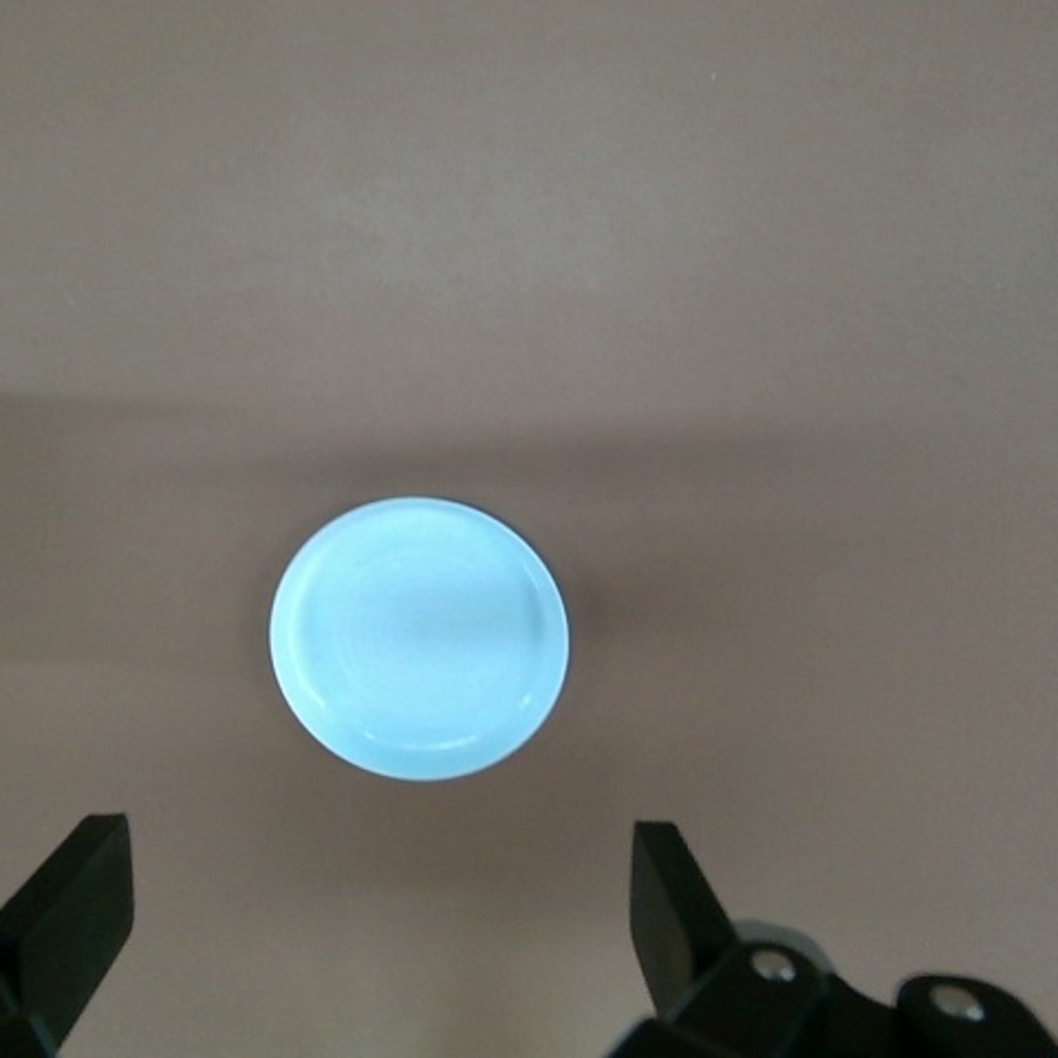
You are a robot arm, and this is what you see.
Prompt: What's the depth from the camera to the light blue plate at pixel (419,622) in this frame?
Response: roughly 54 cm

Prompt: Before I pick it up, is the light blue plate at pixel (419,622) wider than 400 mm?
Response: no

